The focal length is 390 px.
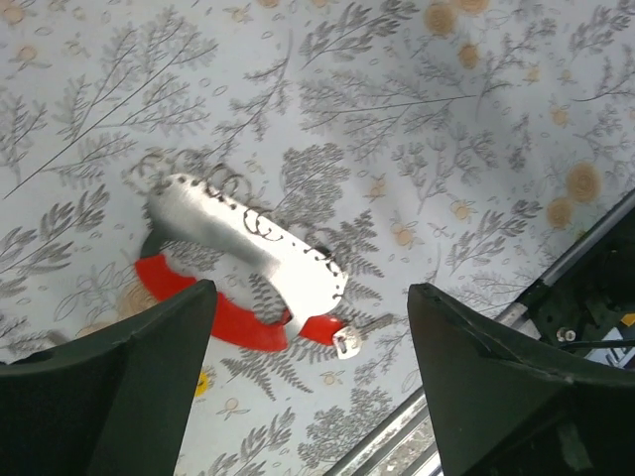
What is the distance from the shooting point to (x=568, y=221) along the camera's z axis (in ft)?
1.172

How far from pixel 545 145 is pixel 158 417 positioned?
0.378 m

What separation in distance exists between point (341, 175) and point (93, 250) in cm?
18.1

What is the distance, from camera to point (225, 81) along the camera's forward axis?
0.274 meters

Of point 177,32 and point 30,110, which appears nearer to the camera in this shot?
point 30,110

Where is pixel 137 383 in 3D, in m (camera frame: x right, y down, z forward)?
(-0.041, 0.032, 0.086)

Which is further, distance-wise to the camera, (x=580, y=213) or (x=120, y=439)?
(x=580, y=213)

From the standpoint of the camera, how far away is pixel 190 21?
0.878 feet

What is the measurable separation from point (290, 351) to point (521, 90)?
0.303m

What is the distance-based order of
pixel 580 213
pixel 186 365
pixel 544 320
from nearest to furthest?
pixel 186 365, pixel 544 320, pixel 580 213

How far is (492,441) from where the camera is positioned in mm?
81

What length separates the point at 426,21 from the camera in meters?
0.318

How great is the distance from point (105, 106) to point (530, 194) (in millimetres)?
348

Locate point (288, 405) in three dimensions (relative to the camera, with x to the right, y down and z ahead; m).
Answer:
(-0.024, 0.120, 0.286)

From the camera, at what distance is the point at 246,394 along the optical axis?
10.92 inches

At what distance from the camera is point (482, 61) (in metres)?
0.332

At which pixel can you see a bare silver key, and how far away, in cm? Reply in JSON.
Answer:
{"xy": [349, 340], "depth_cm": 29.7}

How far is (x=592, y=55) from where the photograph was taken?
0.366 m

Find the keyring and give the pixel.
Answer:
(223, 319)
